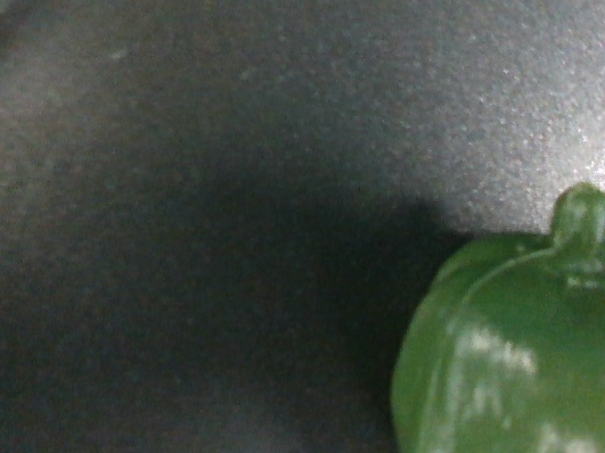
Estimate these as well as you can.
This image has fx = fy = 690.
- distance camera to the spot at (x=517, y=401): 0.082 m
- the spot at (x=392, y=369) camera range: 0.123 m
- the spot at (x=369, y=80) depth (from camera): 0.123 m
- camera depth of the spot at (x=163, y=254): 0.123 m
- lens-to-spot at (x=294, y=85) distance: 0.124 m
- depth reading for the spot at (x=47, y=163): 0.124 m
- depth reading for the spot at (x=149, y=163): 0.124 m
